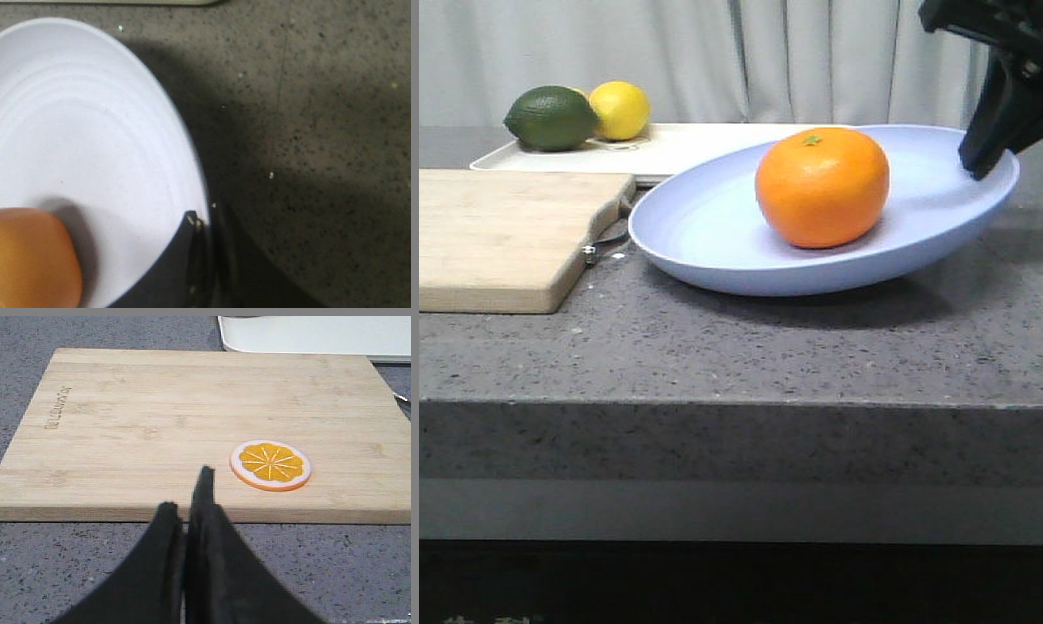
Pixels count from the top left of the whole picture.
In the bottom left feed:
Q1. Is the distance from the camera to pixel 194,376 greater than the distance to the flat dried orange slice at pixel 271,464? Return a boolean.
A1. True

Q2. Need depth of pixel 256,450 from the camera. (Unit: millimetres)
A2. Roughly 368 mm.

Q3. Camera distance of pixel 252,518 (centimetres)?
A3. Roughly 33.2 cm.

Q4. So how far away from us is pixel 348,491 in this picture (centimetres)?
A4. Roughly 34.3 cm.

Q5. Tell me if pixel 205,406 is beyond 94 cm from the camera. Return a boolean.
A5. False

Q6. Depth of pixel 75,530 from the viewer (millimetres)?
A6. Roughly 322 mm.

